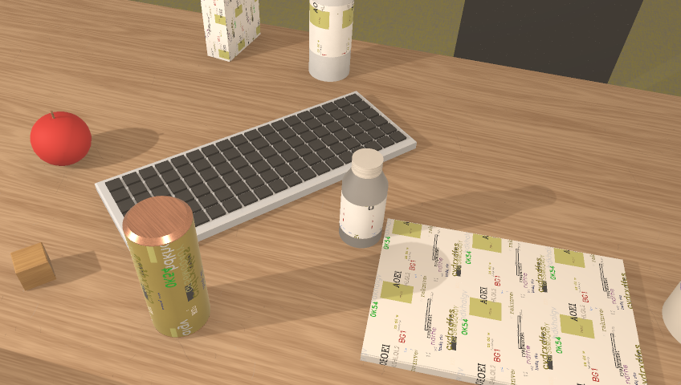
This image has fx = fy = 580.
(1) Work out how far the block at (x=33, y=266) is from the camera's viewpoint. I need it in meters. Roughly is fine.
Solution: 0.54 metres.
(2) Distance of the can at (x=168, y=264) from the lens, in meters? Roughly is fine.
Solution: 0.45 metres.
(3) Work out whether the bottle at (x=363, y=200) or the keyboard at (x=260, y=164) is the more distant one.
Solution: The keyboard.
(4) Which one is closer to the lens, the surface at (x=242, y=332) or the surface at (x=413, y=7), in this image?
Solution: The surface at (x=242, y=332).
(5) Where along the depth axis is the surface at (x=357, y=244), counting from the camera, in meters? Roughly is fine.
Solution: 0.60 metres.
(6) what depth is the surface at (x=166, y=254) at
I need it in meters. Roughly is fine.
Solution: 0.44 metres.
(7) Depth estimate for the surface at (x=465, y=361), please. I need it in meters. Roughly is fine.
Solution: 0.51 metres.
